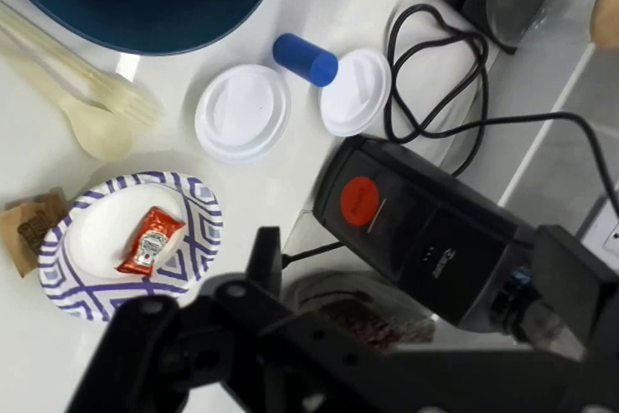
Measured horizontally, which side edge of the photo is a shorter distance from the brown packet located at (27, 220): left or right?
left
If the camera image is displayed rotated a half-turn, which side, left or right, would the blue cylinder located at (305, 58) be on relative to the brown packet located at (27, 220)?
left
